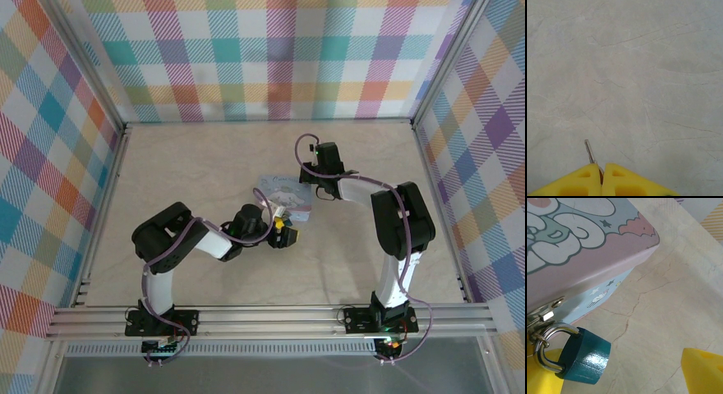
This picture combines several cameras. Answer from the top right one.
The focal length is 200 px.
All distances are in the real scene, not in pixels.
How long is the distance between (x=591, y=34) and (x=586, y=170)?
15.6 cm

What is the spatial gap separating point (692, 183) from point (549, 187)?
0.350 ft

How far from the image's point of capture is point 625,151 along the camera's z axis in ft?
0.514

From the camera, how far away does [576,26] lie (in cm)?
21.2

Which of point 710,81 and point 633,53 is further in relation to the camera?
point 633,53

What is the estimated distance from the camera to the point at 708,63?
16.6 cm

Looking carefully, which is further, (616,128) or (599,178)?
(616,128)

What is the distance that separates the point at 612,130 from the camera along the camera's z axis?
16.5 cm

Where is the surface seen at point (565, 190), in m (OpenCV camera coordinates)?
(-0.022, 0.034, 0.069)

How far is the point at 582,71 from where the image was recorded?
19.1cm

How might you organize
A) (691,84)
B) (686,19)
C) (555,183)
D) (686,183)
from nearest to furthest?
1. (555,183)
2. (686,183)
3. (691,84)
4. (686,19)

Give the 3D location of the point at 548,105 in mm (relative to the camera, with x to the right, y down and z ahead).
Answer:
(-76, 7, 187)

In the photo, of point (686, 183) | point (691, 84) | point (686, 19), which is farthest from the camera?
point (686, 19)

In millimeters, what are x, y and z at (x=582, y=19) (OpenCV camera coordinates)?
(-47, -86, 213)

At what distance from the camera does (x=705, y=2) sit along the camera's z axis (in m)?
0.185

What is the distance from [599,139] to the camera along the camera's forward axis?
0.165 metres

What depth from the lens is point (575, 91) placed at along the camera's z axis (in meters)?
0.185

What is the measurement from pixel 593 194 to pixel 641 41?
151mm

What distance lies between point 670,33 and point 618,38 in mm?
47

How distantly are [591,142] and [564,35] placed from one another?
4.86 inches

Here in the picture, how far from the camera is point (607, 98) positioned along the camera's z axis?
0.175 meters

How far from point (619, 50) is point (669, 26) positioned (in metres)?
0.049

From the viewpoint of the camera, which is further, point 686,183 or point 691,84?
point 691,84
